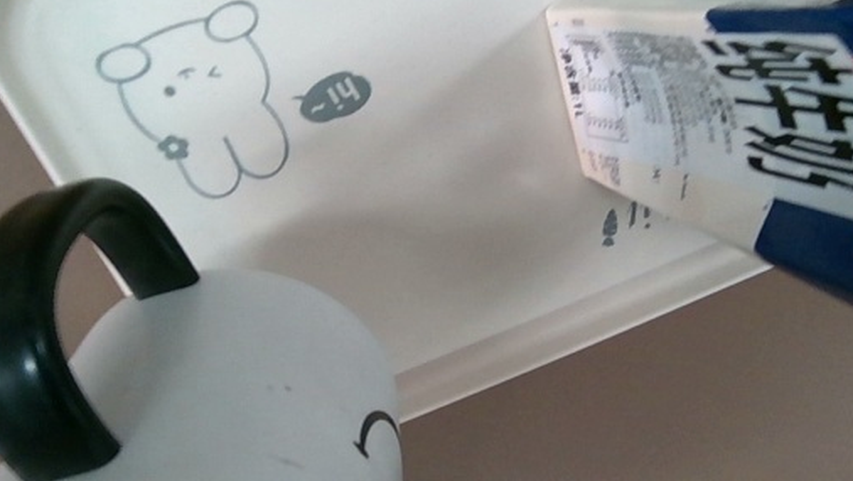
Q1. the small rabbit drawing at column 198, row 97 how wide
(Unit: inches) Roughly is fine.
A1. 2in.

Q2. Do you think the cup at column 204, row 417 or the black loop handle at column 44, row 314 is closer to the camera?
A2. The black loop handle.

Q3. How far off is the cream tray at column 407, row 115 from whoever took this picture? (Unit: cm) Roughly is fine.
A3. 26cm.

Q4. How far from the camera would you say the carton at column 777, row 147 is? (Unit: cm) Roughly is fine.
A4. 17cm.

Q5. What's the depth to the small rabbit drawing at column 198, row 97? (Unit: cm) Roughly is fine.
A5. 24cm.

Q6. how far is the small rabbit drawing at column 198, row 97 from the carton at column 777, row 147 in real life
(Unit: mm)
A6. 195mm.

